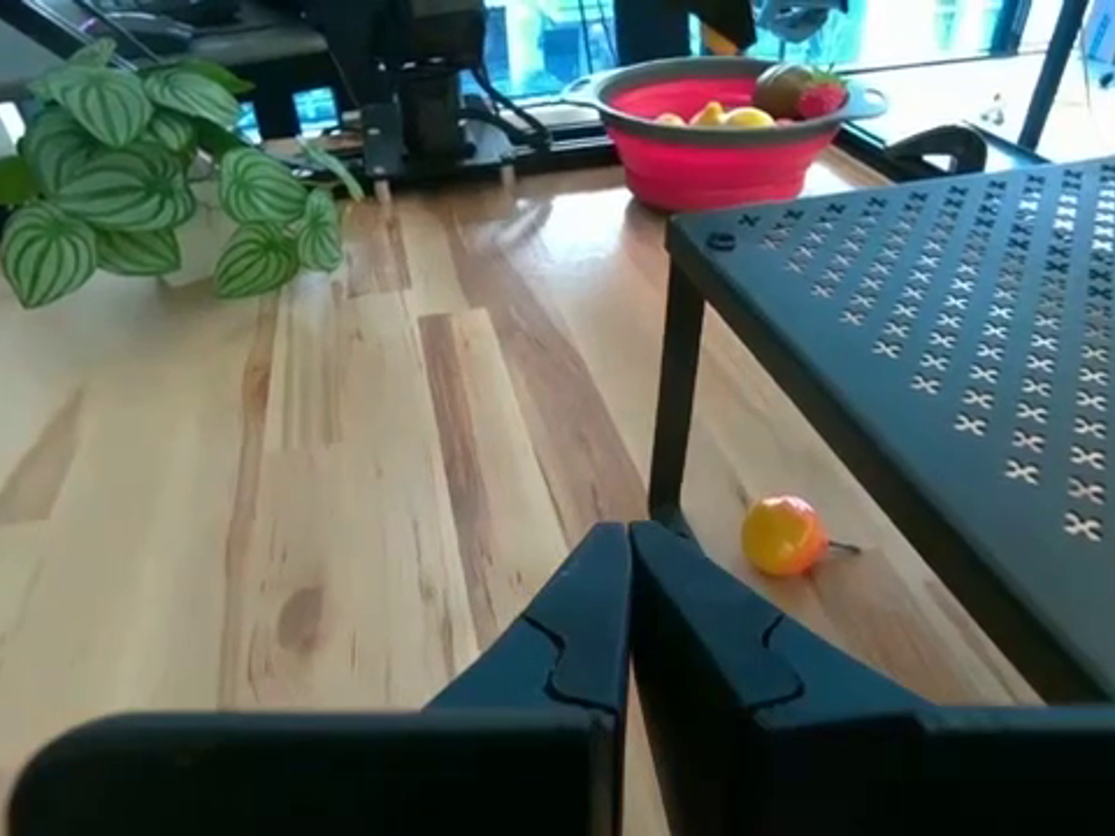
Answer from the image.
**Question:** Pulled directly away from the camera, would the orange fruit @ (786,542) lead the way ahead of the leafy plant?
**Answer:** no

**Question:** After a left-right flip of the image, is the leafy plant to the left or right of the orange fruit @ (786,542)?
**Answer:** right

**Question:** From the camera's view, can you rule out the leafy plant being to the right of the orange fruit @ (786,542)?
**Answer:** yes

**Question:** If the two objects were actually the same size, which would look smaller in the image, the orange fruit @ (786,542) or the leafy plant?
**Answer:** the leafy plant

